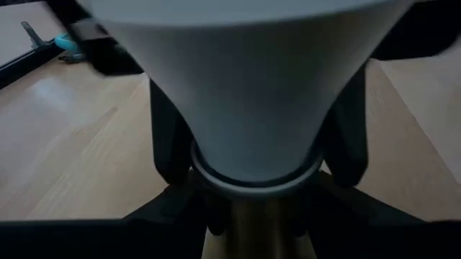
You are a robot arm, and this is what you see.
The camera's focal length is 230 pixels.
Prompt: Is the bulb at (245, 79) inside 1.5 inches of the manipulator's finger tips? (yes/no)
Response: No.

